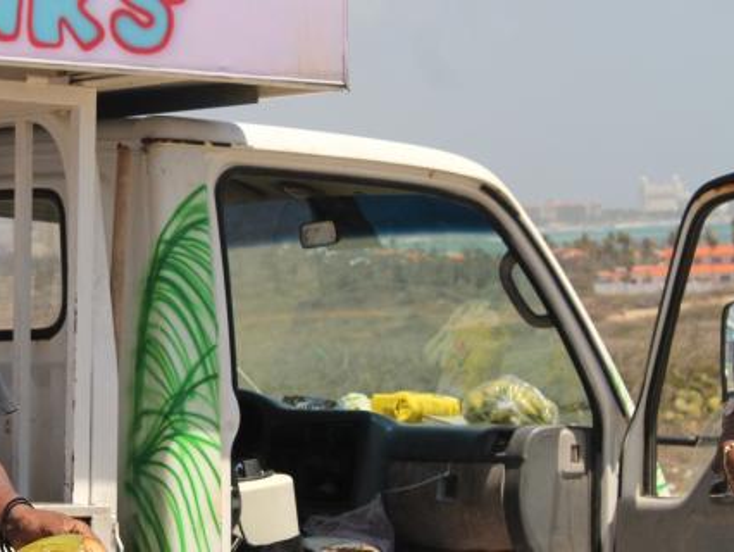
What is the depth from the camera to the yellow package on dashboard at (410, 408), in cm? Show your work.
Opposite edges: (371, 406), (462, 407)
True span parallel to the image plane ≈ 25.3 cm
Span in the image = √((462 - 371)² + (407 - 406)²) = 91 px
Focal length ≈ 2240 px
Distance = focal length × true span / span in the image = 2240 × 25.3 / 91 = 622.8 cm
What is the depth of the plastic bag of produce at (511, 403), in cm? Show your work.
Opposite edges: (462, 405), (558, 405)
True span parallel to the image plane ≈ 25.7 cm
Span in the image = 558 - 462 = 96 px
Distance = focal length × true span / span in the image = 2240 × 25.7 / 96 = 599.7 cm
